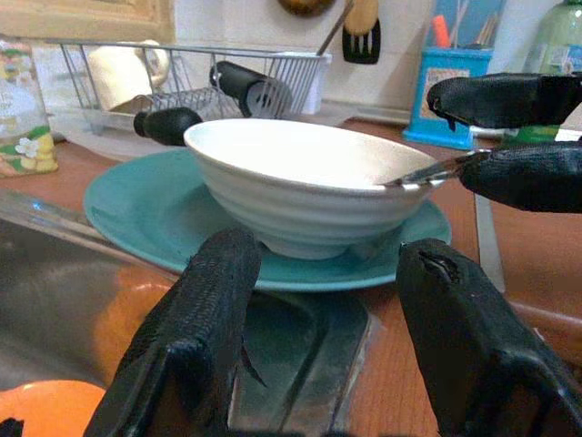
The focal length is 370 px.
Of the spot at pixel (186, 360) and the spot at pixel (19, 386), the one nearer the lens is the spot at pixel (186, 360).
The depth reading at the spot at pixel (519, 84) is 195 mm.
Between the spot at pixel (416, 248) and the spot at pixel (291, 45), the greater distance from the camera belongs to the spot at pixel (291, 45).
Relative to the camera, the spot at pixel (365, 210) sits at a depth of 173 mm.
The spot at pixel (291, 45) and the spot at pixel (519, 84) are 650 mm apart.
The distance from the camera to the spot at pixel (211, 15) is 761 mm.
